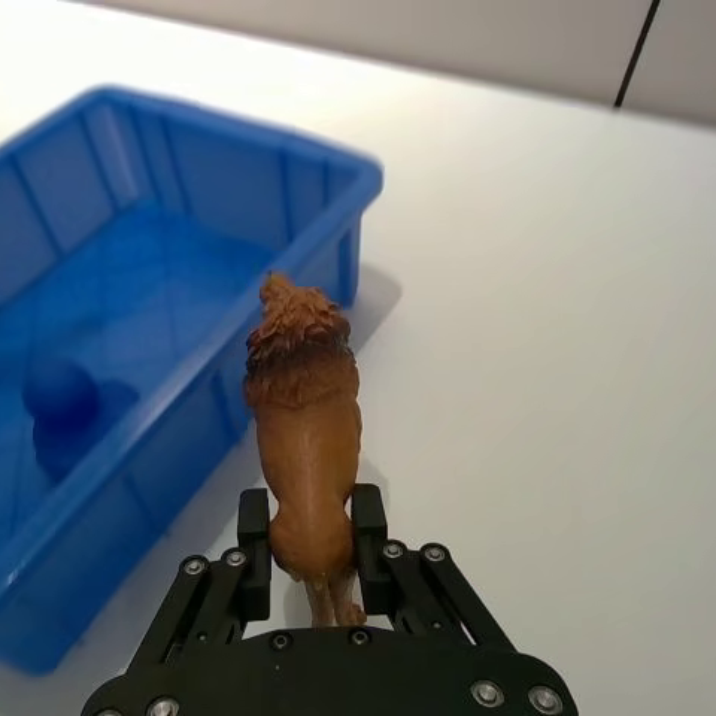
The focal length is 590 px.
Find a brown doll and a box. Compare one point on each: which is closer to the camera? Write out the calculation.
Brown doll: at (299, 394), depth ≈ 16.4 cm
Box: at (237, 126), depth ≈ 28.6 cm
Depths: 16.4 < 28.6
Answer: brown doll
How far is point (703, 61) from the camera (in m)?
0.36
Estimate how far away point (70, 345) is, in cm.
29.6
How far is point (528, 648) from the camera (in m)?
0.20
